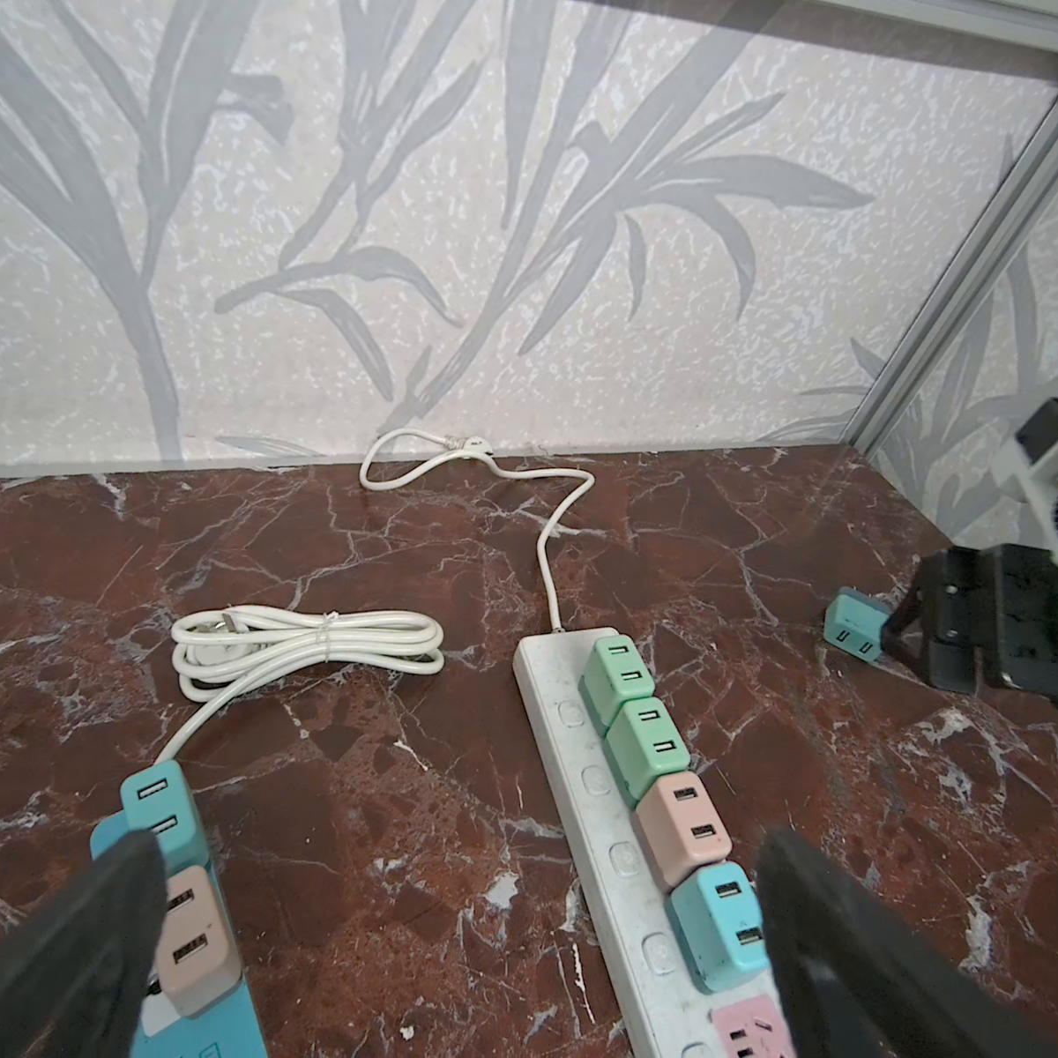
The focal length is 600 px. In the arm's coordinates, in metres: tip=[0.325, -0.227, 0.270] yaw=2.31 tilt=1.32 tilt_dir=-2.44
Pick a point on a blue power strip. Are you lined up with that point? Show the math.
Blue power strip: at (226, 1023)
Spot straight below the gripper: below the picture
Error right in the picture ≈ -0.063 m
Error up in the picture ≈ 0.024 m
Picture right, in the arm's axes = (cos(yaw), sin(yaw)) = (cos(2.31), sin(2.31)) = (-0.674, 0.739)
Picture up, in the arm's axes = (-sin(yaw), cos(yaw)) = (-0.739, -0.674)
Move = error right × picture right + error up × picture up = -0.063 × (-0.674, 0.739) + 0.024 × (-0.739, -0.674) = (0.025, -0.063) m
Target = tip + move = (0.325, -0.227) + (0.025, -0.063) = (0.350, -0.290) m
Length of the move = √(0.025² + (-0.063)²) = 0.068 m
Lined up (within 0.02 m)? 0.068 ≥ 0.02, so no
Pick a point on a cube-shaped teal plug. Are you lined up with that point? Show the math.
Cube-shaped teal plug: at (649, 755)
Spot straight below the gripper: below the picture
Error right in the picture ≈ 0.135 m
Error up in the picture ≈ 0.127 m
Picture right, in the arm's axes = (cos(yaw), sin(yaw)) = (cos(2.31), sin(2.31)) = (-0.674, 0.739)
Picture up, in the arm's axes = (-sin(yaw), cos(yaw)) = (-0.739, -0.674)
Move = error right × picture right + error up × picture up = 0.135 × (-0.674, 0.739) + 0.127 × (-0.739, -0.674) = (-0.185, 0.014) m
Target = tip + move = (0.325, -0.227) + (-0.185, 0.014) = (0.140, -0.213) m
Length of the move = √((-0.185)² + 0.014²) = 0.186 m
Lined up (within 0.02 m)? 0.186 ≥ 0.02, so no
